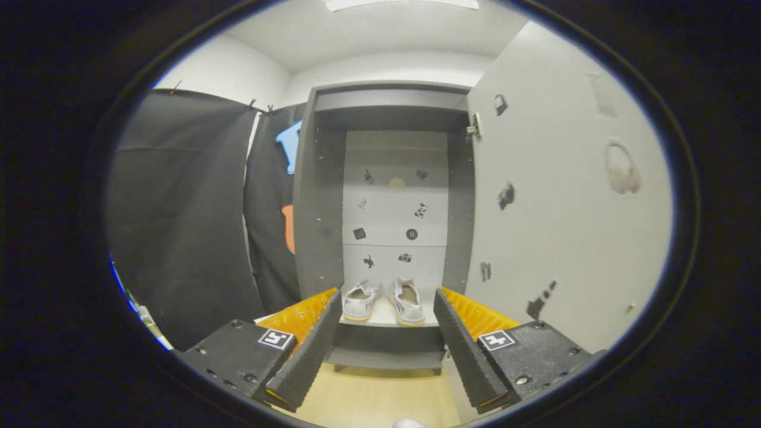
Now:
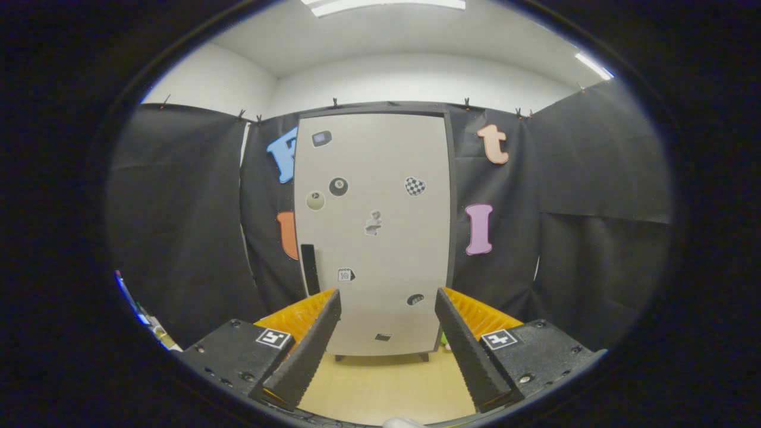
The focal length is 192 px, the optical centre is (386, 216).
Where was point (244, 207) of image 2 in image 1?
[246, 199]
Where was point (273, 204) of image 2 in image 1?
[278, 195]
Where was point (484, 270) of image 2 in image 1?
hidden
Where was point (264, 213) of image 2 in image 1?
[268, 204]
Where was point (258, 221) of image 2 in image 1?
[262, 213]
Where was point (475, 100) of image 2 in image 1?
hidden
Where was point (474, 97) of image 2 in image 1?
hidden
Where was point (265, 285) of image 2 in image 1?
[264, 281]
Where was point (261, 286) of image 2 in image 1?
[261, 288]
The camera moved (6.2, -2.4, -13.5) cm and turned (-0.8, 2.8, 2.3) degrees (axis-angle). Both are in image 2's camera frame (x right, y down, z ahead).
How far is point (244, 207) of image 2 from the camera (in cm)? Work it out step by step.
Same point in image 1: (246, 199)
Lens distortion: too large to triangulate
Depth ≈ 94.7 cm
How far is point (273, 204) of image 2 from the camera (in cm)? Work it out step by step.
Same point in image 1: (278, 195)
Lens distortion: too large to triangulate
Depth ≈ 100.5 cm
